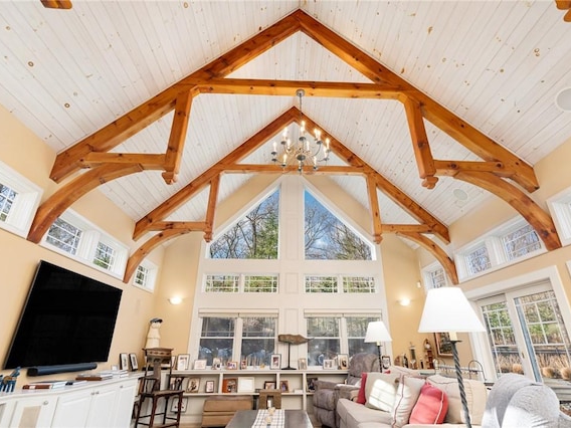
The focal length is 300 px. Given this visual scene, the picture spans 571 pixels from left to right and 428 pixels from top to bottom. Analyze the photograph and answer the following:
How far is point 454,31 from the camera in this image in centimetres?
337

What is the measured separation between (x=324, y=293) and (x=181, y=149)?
4.50 m

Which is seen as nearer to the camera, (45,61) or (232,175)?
(45,61)

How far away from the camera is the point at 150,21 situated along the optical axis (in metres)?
3.38

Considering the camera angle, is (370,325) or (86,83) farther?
(370,325)

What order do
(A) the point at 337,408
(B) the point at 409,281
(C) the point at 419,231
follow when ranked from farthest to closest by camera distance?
1. (B) the point at 409,281
2. (C) the point at 419,231
3. (A) the point at 337,408

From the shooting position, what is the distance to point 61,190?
12.0ft

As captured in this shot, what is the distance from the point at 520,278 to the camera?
4.01 m

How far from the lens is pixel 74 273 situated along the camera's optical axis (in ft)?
13.4

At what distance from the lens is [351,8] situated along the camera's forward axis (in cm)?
404

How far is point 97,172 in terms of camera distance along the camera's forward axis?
12.5 feet

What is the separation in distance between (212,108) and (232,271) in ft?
11.7

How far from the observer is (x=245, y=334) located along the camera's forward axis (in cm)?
654

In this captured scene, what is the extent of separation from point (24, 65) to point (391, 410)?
17.3 ft

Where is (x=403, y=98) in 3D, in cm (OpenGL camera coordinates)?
(164, 159, -415)

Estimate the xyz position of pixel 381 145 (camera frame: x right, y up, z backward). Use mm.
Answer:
(1774, 1267, -5536)

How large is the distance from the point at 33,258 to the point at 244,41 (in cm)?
386

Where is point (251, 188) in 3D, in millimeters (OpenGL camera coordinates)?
(-832, 642, -7693)

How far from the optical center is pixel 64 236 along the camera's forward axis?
4.20m

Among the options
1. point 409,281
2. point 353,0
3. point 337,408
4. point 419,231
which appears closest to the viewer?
point 353,0

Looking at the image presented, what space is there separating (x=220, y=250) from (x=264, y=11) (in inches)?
192

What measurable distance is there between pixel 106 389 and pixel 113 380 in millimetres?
117

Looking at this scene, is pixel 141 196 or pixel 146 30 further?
pixel 141 196
